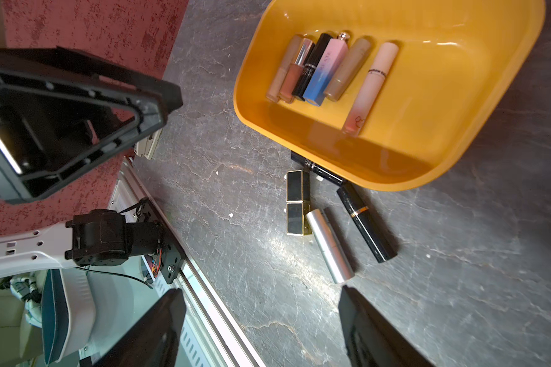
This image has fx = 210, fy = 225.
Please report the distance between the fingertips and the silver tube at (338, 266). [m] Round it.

0.15

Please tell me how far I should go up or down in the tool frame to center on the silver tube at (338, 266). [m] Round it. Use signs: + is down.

0.08

